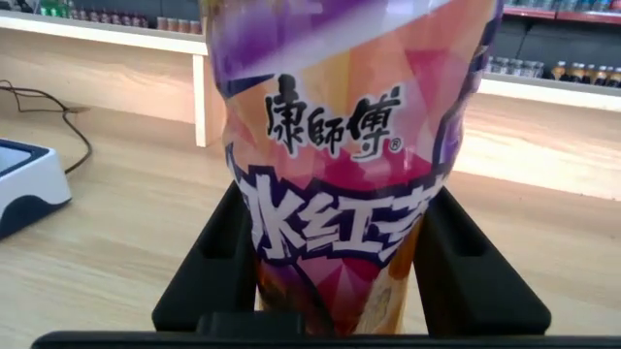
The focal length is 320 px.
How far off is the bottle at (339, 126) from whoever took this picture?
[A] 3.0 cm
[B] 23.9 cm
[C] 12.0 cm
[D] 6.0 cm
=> D
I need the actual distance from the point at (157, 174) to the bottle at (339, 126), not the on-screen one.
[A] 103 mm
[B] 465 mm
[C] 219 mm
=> B
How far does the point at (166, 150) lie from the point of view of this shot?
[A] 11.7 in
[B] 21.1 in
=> B
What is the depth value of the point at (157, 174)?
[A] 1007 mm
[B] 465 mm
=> B
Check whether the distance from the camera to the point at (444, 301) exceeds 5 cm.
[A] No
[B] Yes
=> B
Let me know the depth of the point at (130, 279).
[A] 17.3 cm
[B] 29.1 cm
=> B
